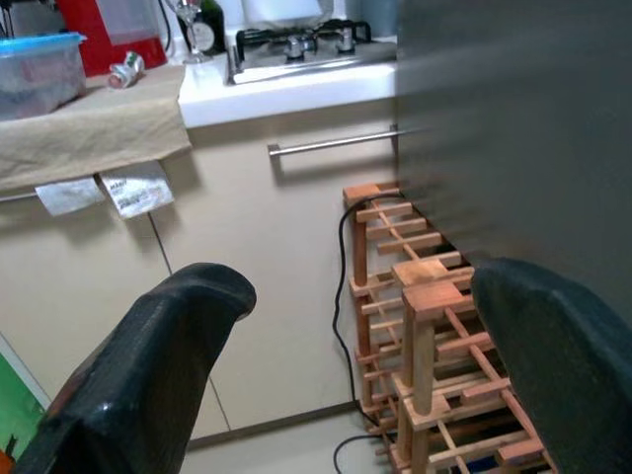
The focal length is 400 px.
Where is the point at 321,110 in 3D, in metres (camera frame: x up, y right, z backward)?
(0.179, 0.002, -0.560)

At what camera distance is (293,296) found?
728 mm

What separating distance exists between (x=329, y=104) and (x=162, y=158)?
0.24m

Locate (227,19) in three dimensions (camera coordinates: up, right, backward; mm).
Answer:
(501, -209, -918)

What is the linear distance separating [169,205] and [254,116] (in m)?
0.18

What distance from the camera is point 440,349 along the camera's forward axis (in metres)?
0.35

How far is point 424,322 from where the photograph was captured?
0.41 meters

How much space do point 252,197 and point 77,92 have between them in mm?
285

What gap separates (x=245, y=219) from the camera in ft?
2.06

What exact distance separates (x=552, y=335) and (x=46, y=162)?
1.946ft

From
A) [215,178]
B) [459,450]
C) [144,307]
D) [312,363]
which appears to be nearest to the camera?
[144,307]

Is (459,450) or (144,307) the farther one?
(459,450)

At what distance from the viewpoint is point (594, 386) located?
6.4 cm

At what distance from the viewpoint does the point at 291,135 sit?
1.886 feet

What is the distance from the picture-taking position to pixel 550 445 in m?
0.08

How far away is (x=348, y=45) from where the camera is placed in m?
0.59

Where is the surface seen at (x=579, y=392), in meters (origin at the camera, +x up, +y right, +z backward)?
(-0.025, 0.043, -0.068)

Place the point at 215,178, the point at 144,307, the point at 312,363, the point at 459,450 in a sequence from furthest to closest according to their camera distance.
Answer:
the point at 312,363 → the point at 215,178 → the point at 459,450 → the point at 144,307

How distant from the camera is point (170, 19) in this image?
3.023 feet

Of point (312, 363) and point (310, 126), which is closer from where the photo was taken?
point (310, 126)

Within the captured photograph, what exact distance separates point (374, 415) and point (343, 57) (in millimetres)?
713

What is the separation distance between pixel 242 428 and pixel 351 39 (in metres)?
0.80

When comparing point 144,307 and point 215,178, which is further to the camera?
point 215,178
